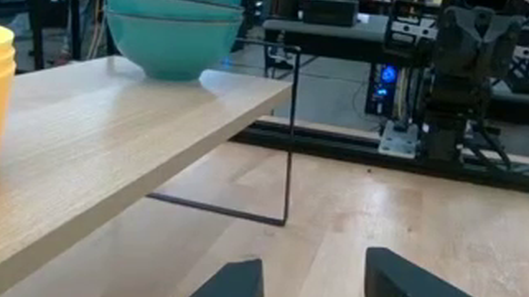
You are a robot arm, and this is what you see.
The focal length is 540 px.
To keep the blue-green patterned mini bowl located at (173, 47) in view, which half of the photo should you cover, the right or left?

Right

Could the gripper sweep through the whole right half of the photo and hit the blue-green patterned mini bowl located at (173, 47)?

No

